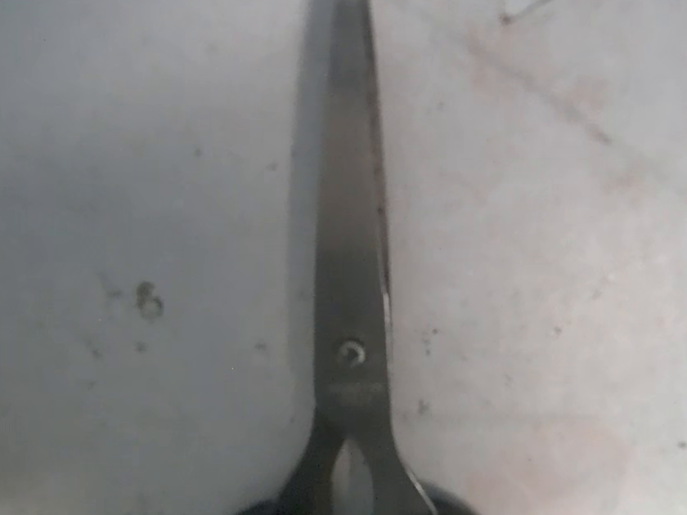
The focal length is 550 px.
Prompt: Check: pixel column 653, row 335 nearer than 10 cm to camera? (yes/no)
Response: Yes

Prompt: Find the depth of pixel column 568, row 7. (in cm)
Response: Approximately 6.1 cm

Prompt: Need depth of pixel column 655, row 34 from the camera. (in cm)
Response: Approximately 6.2 cm

Prompt: Estimate, in the real 3D scene, the distance from pixel column 655, row 34 to pixel column 582, row 405. (in cm)
Response: Approximately 4.6 cm

Prompt: Estimate how far from the lens pixel column 408, row 148 is. (in cm)
Response: Approximately 6.6 cm

Prompt: How far apart are pixel column 568, row 7 and pixel column 374, row 128 in real space, point to point in cm?
Response: Approximately 2.5 cm

